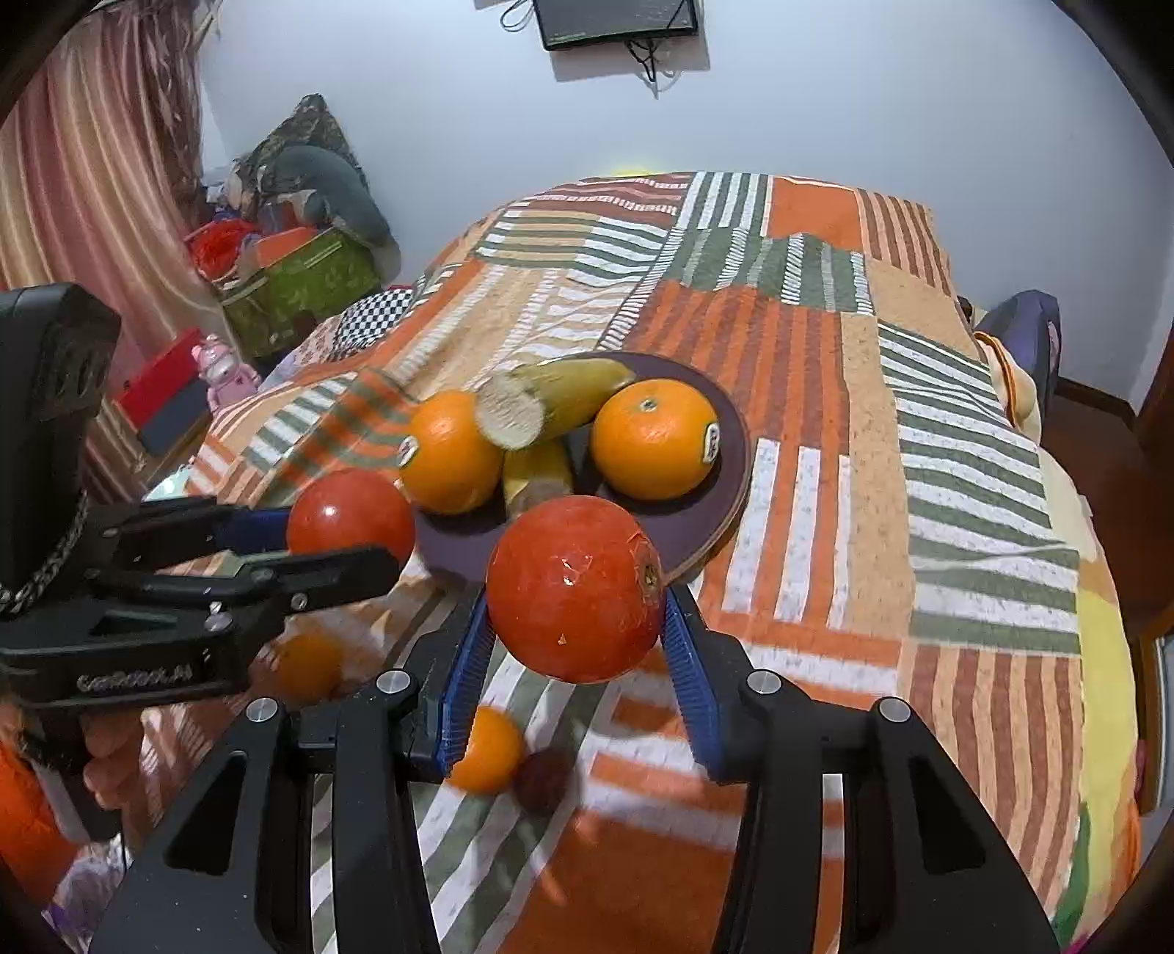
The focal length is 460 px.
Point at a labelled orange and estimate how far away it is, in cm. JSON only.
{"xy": [654, 439], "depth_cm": 20.2}
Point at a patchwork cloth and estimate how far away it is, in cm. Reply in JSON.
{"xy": [899, 555], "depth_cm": 17.3}
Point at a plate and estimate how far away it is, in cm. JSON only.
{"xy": [682, 528], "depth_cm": 20.7}
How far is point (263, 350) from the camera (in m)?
1.30
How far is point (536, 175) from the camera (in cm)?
110.4
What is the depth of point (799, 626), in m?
0.17
